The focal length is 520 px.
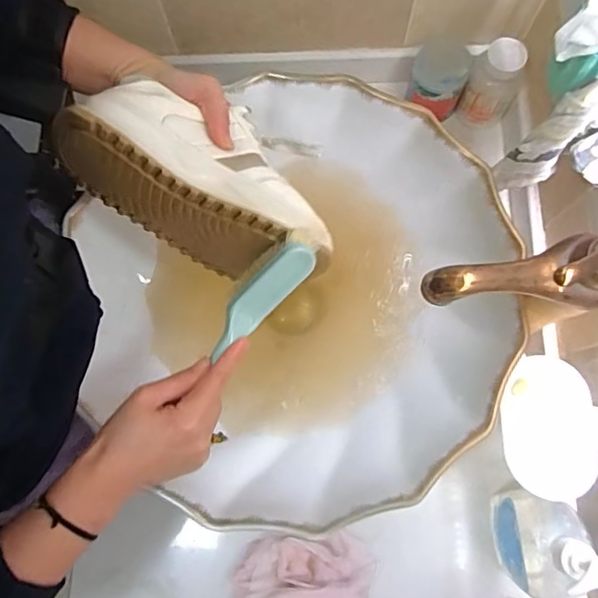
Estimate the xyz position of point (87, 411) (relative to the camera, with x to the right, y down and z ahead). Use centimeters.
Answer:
(-19.1, 10.2, 46.6)

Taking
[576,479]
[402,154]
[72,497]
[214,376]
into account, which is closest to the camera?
[72,497]

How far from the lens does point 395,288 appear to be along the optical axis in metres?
0.58

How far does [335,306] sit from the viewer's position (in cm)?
59.1

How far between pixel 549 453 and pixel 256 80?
481mm

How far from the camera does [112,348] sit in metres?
0.54

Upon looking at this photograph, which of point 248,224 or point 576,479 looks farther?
point 576,479

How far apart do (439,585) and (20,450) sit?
48.9cm

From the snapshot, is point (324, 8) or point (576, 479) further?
point (324, 8)

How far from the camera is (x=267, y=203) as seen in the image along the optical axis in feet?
1.42

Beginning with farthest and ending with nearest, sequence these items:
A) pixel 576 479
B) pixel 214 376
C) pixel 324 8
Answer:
pixel 324 8, pixel 576 479, pixel 214 376

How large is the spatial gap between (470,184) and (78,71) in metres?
0.38

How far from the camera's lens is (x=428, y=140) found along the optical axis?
0.54 metres

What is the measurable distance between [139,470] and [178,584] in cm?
28.5

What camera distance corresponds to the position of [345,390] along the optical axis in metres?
0.56

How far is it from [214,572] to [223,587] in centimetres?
1.9

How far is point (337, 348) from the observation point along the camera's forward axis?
57.6 centimetres

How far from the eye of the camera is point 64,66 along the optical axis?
0.44 meters

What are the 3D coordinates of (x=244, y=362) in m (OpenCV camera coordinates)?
(-0.061, 0.071, 0.577)

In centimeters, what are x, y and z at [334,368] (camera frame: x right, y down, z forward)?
(3.9, 7.6, 56.7)

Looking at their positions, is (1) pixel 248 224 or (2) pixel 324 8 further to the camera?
(2) pixel 324 8

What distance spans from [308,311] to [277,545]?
261mm

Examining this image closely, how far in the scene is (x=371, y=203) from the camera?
0.60m
